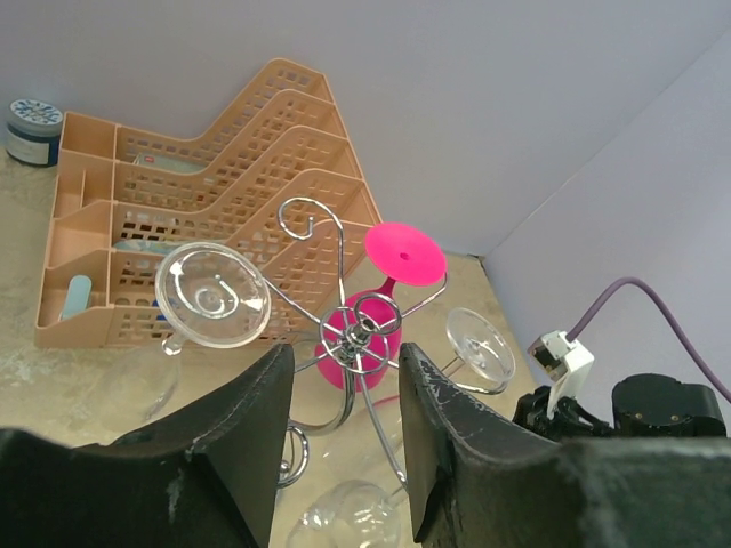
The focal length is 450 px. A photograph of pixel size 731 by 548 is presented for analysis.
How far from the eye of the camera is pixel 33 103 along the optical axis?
616 millimetres

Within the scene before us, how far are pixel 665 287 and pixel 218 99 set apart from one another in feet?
2.743

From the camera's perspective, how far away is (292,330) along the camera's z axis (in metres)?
0.639

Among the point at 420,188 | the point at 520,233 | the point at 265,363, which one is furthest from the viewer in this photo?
the point at 520,233

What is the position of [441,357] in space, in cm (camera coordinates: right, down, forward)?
(13.2, 15.1, 84.0)

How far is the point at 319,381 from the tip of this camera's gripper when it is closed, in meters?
0.539

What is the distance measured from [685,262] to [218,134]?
832 mm

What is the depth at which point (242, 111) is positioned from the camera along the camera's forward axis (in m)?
0.681

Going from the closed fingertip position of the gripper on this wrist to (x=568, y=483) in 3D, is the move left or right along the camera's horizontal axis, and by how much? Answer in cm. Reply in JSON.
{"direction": "right", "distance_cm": 2.4}

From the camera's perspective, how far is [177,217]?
616mm

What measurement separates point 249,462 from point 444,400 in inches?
1.65

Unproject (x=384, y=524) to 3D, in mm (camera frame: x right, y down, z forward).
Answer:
(17, 326, 583)

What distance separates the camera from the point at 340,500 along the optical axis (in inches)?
22.55

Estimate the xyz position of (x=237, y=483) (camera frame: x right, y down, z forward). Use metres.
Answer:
(-0.025, 0.038, 0.081)

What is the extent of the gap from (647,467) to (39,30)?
760mm

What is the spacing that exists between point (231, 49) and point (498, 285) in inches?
31.61

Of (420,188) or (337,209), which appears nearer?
(337,209)

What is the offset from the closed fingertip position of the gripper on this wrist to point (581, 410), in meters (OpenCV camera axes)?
(0.207, 0.100, 0.268)

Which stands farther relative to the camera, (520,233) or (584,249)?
(520,233)

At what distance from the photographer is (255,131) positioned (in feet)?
2.069

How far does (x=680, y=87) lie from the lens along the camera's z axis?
2.731 feet

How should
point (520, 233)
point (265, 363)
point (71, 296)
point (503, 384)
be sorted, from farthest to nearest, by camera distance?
point (520, 233) > point (71, 296) > point (503, 384) > point (265, 363)

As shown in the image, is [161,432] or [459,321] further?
[459,321]

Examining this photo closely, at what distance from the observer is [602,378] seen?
869 mm

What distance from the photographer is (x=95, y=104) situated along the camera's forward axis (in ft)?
2.106

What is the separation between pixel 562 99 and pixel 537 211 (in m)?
0.301

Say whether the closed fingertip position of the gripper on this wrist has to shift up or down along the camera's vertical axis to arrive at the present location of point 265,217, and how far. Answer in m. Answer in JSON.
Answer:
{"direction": "up", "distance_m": 0.099}
